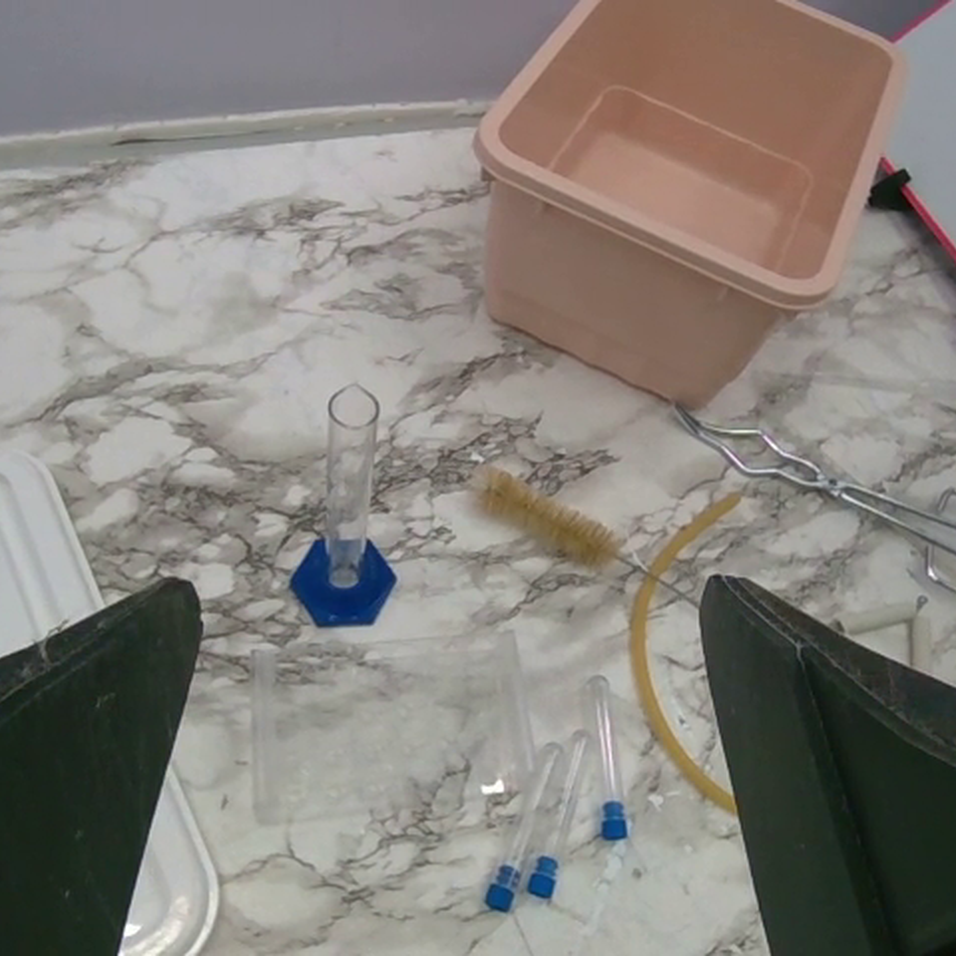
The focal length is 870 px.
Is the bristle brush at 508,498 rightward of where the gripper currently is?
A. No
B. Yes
B
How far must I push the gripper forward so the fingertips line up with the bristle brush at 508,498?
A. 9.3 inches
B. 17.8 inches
A
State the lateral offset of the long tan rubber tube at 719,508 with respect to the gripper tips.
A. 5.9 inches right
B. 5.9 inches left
A
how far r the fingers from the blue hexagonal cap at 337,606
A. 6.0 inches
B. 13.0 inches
B
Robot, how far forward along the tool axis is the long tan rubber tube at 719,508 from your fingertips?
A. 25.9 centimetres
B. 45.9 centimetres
A
